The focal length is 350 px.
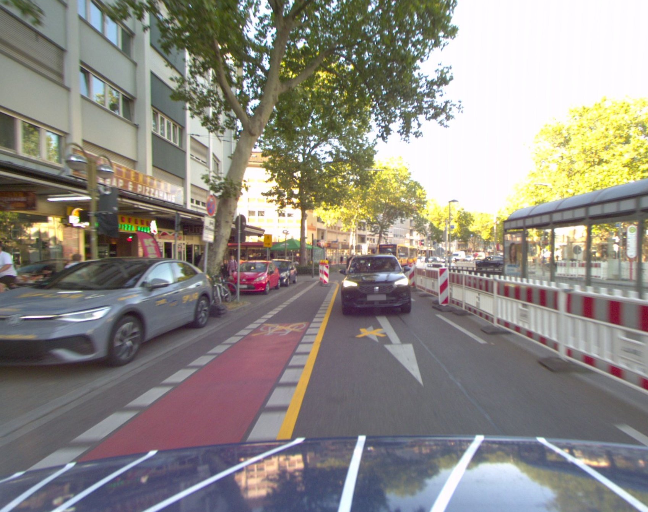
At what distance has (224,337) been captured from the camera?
801 centimetres

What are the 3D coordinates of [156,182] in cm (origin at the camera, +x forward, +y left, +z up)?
(1730, 762, 341)

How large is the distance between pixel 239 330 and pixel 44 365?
424 centimetres

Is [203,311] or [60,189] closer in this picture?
[203,311]

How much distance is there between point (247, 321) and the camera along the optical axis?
9.92 metres

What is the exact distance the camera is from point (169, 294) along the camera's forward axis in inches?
274

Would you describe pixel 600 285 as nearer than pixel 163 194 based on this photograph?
No

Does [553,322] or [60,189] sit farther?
[60,189]

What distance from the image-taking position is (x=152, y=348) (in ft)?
23.0

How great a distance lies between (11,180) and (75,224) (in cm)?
454

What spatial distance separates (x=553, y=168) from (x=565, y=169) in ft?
6.35

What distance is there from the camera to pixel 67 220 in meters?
12.7

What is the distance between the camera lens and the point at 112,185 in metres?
12.1

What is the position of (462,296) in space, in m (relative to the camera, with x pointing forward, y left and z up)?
(8.58, -3.62, -1.06)

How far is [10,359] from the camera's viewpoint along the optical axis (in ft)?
15.2

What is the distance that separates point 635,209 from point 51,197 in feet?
49.4

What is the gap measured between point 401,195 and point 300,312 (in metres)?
48.1

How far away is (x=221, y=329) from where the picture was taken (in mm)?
8910

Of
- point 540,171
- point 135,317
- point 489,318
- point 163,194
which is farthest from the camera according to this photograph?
point 540,171

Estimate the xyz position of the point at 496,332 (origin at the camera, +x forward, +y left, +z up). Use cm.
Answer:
(612, -325, -142)

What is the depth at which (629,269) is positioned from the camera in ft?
57.6

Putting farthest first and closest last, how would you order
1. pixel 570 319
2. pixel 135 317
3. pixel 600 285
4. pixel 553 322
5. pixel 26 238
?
1. pixel 600 285
2. pixel 26 238
3. pixel 135 317
4. pixel 553 322
5. pixel 570 319

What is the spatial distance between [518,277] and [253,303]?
940 centimetres
